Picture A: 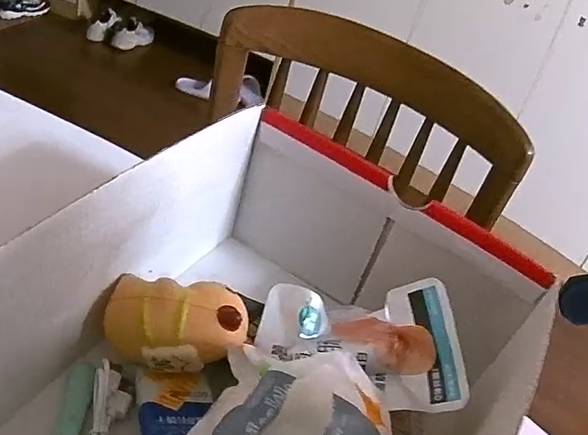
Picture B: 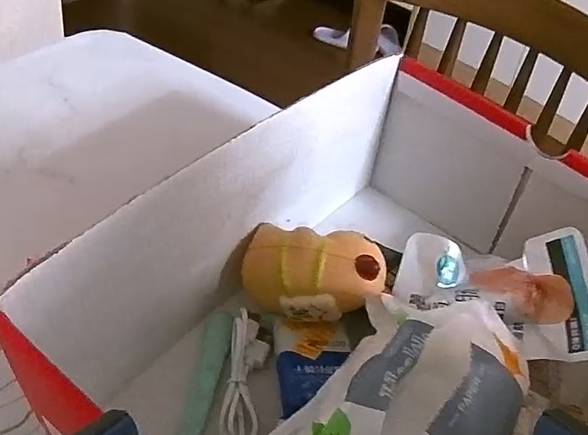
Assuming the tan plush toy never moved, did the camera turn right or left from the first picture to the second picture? Left.
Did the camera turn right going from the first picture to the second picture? No.
